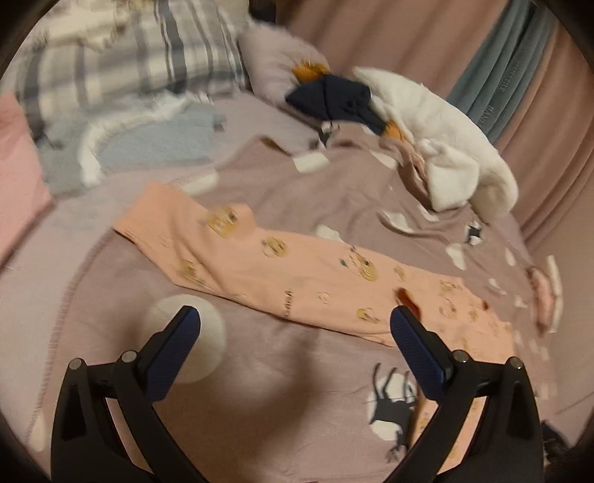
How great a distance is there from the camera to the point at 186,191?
8.96 inches

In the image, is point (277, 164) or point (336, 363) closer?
point (336, 363)

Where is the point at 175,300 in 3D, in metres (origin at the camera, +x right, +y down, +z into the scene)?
(-0.092, 0.043, 0.151)

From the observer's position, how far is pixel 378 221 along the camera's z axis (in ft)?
1.110

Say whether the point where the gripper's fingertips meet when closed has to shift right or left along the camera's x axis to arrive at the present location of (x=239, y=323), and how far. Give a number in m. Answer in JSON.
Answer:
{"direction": "left", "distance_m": 0.044}

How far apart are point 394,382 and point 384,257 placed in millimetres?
158

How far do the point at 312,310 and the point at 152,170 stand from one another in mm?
241

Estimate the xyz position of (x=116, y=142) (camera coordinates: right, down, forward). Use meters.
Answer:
(-0.247, -0.137, 0.212)

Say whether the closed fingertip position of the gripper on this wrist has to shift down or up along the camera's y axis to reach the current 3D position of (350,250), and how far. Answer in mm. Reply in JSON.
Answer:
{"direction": "up", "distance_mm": 26}

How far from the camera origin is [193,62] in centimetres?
30.3

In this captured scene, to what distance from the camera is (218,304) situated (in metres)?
0.164

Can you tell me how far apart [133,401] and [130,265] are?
0.143m

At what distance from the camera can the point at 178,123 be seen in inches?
10.98

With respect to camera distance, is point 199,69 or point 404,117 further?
point 404,117

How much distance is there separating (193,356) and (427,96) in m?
0.729

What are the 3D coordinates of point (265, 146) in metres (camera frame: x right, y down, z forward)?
(-0.052, -0.157, 0.346)

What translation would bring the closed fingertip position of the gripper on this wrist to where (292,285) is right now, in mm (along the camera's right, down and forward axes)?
(-4, 1, 61)

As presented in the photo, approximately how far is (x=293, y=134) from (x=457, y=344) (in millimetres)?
485

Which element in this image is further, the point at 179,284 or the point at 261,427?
the point at 179,284

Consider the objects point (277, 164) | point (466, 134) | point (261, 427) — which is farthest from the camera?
point (466, 134)

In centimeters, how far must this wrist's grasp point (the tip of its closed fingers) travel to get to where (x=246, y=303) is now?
5.4

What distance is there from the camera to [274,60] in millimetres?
485

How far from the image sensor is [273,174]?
0.298 meters

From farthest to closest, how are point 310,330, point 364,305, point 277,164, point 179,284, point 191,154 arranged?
point 277,164 → point 191,154 → point 364,305 → point 310,330 → point 179,284

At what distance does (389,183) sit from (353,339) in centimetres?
35.2

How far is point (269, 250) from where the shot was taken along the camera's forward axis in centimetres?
21.9

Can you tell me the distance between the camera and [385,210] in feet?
1.230
